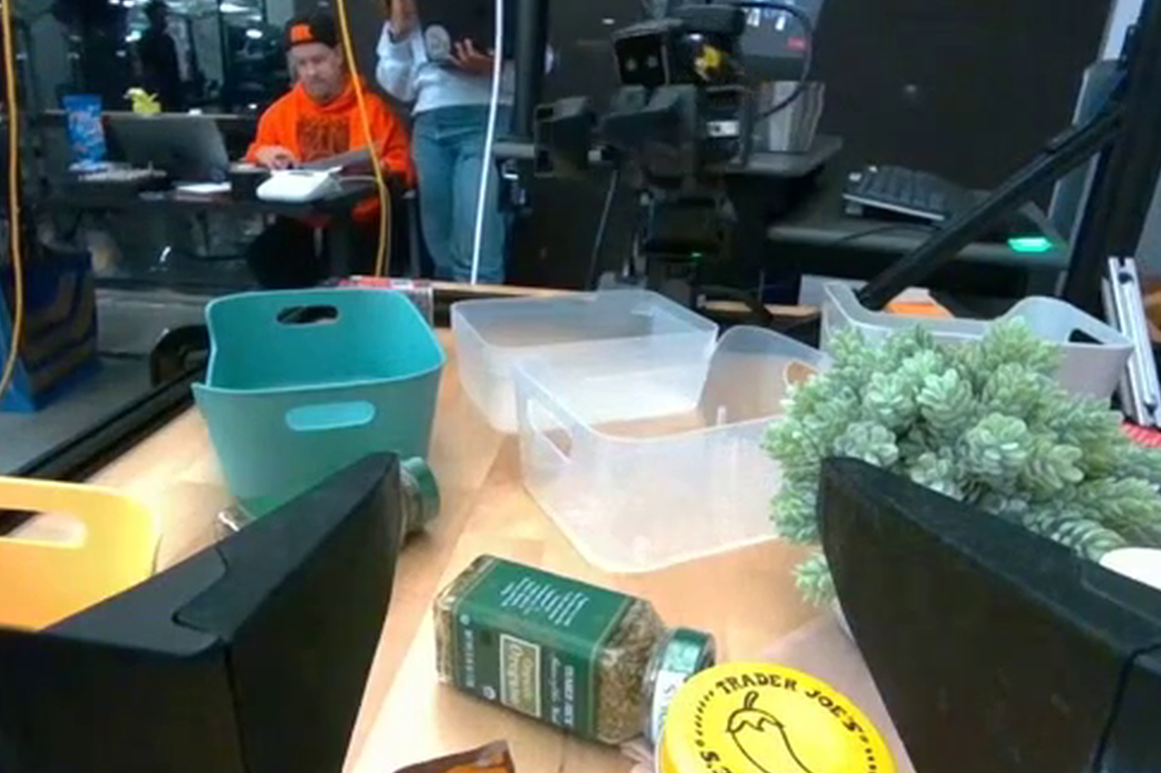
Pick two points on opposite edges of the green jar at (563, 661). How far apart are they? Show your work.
Physical span: about 5.3 cm
Opposite edges: (542, 717), (592, 587)
Span in the image = sqrt((592 - 542)^2 + (717 - 587)^2) = 139 px
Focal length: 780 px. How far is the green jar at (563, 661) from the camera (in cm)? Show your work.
Distance from the camera = focal length * physical span / span in the image = 780 * 5.3 / 139 = 29.7 cm
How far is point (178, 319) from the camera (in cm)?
335.4
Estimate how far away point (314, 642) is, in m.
0.076
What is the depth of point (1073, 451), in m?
0.275
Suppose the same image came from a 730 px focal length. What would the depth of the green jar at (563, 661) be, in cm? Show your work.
Distance from the camera = focal length * physical span / span in the image = 730 * 5.3 / 139 = 27.8 cm
